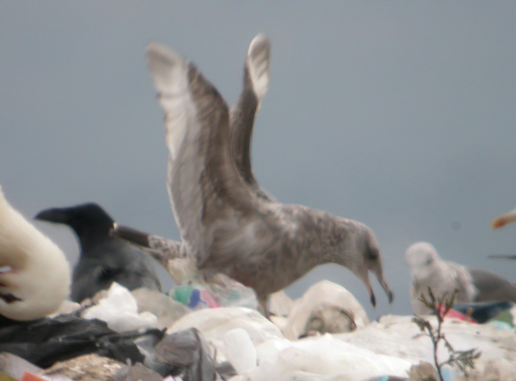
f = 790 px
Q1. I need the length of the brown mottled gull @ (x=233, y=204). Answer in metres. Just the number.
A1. 0.68

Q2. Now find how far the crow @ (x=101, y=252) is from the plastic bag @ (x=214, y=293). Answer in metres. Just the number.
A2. 0.36

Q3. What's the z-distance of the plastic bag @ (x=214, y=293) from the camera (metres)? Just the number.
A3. 1.42

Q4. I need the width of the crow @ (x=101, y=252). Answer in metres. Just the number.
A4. 0.16

